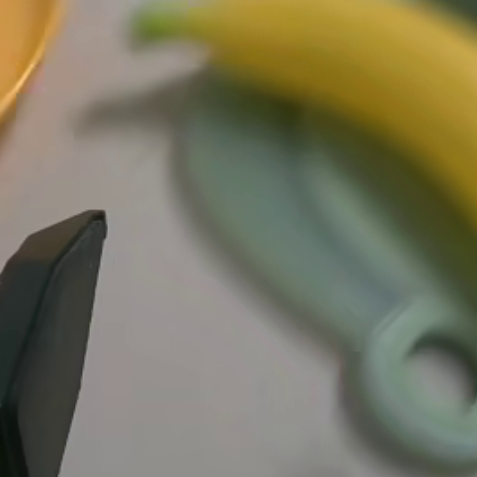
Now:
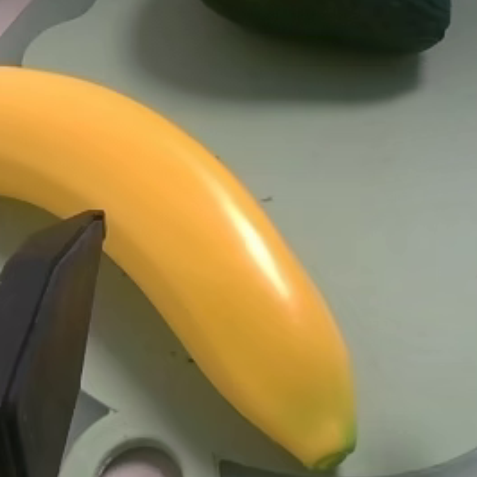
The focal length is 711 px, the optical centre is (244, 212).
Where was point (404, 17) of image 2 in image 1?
out of view
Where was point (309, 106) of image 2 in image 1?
out of view
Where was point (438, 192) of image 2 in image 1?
out of view
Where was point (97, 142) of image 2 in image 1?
[446, 60]
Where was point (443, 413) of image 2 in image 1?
out of view
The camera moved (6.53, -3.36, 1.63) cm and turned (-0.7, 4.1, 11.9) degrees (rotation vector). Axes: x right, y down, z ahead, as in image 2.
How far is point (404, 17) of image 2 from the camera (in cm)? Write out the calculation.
In image 1: out of view, so can't triangulate
Depth by eye ≈ 21.1 cm
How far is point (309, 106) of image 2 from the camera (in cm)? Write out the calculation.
In image 1: out of view, so can't triangulate
Depth by eye ≈ 22.1 cm
